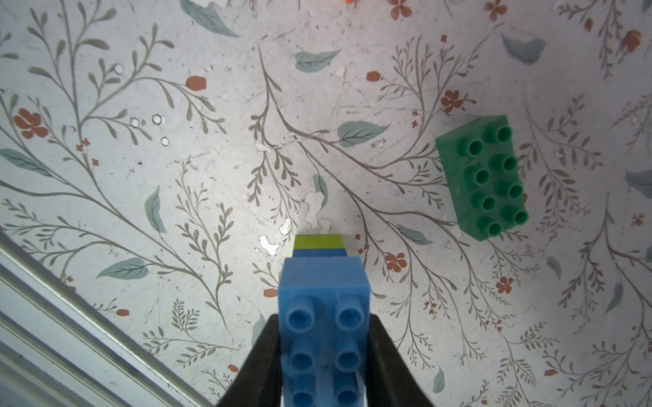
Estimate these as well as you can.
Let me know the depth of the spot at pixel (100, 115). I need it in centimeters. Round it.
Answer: 13
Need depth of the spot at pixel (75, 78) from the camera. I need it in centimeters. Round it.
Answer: 13
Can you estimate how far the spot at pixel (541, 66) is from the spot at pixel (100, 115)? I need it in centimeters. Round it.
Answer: 26
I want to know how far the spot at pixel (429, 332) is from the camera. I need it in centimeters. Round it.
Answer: 18
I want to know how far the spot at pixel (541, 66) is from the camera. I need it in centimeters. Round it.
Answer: 14
